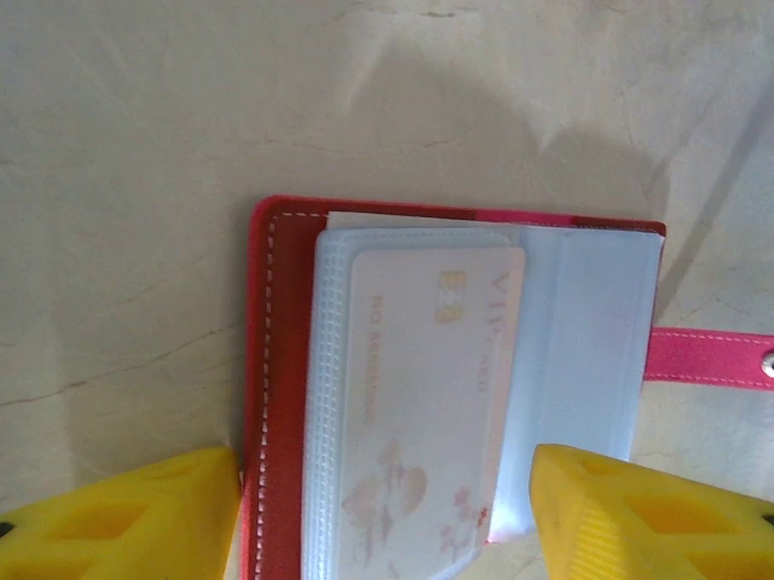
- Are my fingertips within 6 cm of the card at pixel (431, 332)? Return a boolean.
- True
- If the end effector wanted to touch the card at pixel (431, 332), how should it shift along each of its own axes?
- Right by 1.0 cm; up by 2.1 cm; forward by 1.8 cm
